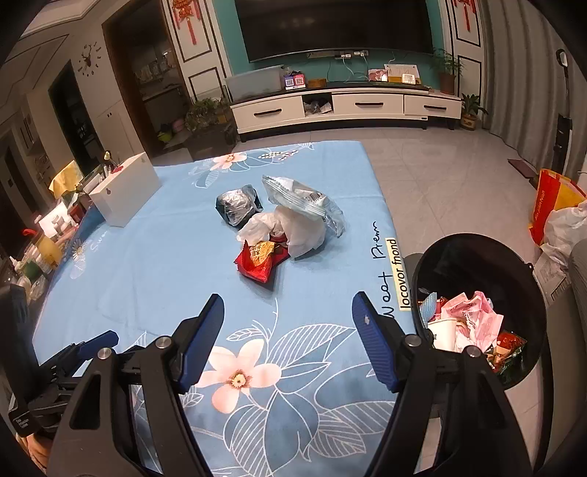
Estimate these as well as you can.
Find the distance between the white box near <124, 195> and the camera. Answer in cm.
45.0
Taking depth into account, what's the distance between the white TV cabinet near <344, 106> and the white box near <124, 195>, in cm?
167.3
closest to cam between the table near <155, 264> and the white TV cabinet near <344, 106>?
table
